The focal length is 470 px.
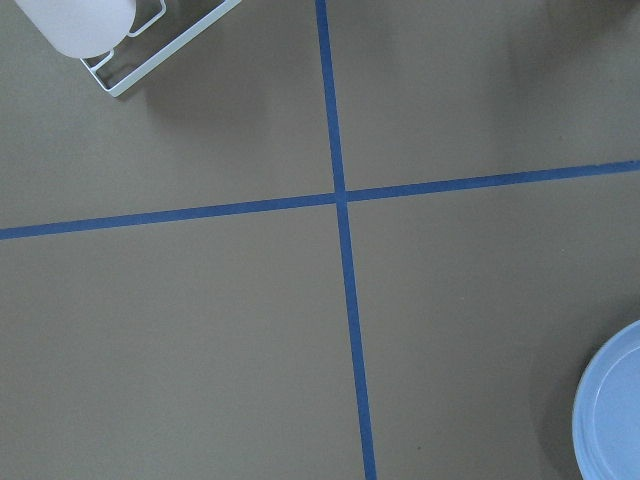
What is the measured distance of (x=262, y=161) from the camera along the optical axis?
1.396ft

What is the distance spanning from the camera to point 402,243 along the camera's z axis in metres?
0.416

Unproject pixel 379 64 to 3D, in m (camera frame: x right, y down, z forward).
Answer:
(0.054, -0.164, 0.428)

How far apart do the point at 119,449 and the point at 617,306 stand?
1.496 ft

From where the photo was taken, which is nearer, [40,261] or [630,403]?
[630,403]

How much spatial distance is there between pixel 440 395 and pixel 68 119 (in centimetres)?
42.3

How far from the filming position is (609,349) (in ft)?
1.254

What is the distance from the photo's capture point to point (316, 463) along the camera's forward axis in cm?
40.4

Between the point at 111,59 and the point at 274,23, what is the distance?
15.6 centimetres

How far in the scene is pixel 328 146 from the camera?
425 mm

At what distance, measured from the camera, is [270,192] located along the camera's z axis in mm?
423

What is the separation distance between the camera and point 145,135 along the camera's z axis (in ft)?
1.415

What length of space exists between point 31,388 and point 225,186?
0.253 m

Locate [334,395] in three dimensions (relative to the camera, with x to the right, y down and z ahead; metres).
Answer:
(0.012, 0.134, 0.408)

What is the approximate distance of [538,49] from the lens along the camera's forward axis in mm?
424

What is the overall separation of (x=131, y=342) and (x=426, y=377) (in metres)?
0.264

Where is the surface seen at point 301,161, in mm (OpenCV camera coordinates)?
(-17, -74, 424)

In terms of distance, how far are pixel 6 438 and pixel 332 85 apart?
0.435 m

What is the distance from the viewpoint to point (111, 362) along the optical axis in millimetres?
417
